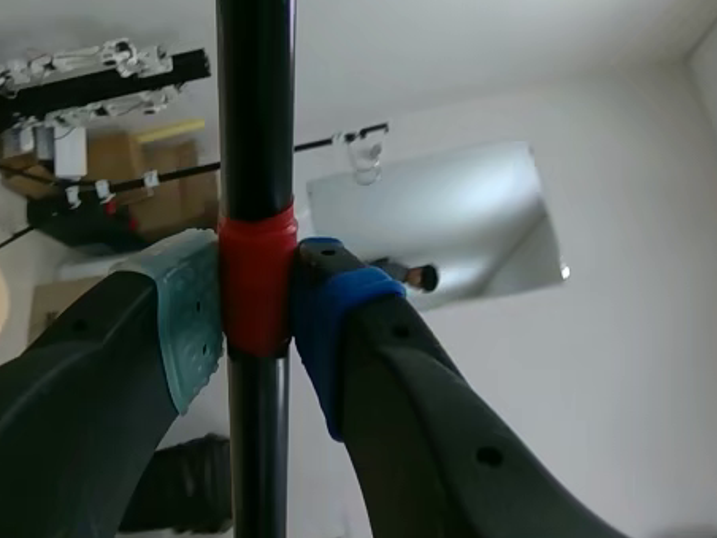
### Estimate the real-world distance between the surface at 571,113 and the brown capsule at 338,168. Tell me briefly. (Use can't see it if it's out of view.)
can't see it

### How far from the camera would you say the black rod at 254,53 is? Tell me briefly. (Use can't see it if it's out of view.)
That's 9 cm.

### Estimate the camera's range to the surface at 533,84. Tell me briefly.
Depth: 244 cm.

### Tell which is farther away: the surface at 91,124 or the surface at 248,107. Tell me briefly.
The surface at 91,124 is deeper.

